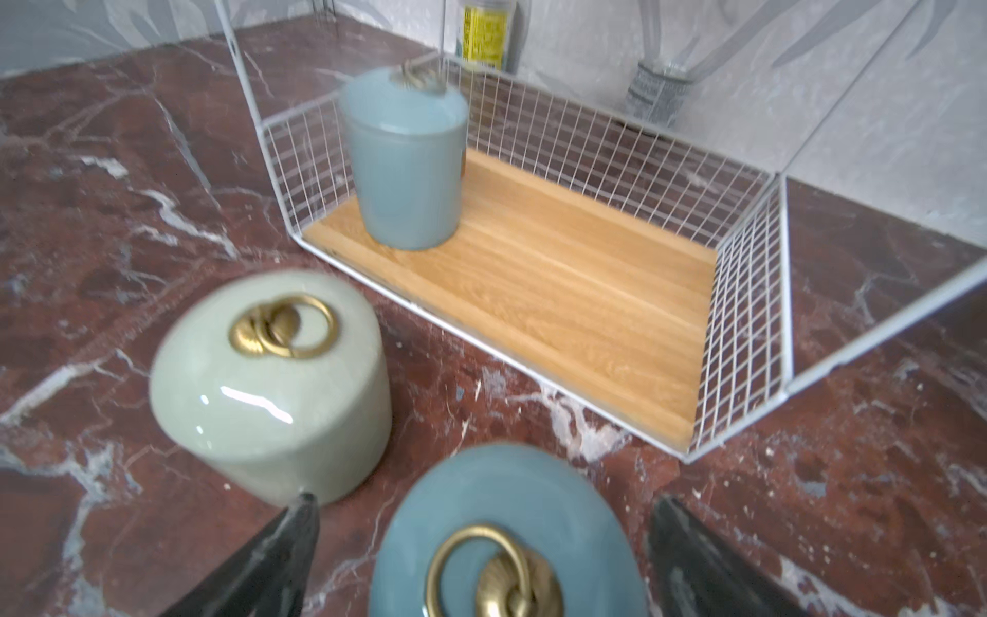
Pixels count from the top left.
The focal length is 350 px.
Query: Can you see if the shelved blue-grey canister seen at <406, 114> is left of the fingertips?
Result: Yes
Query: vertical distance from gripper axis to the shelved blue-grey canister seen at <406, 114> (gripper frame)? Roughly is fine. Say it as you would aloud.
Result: Nine centimetres up
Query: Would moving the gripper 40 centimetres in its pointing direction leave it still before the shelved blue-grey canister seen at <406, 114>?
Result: No
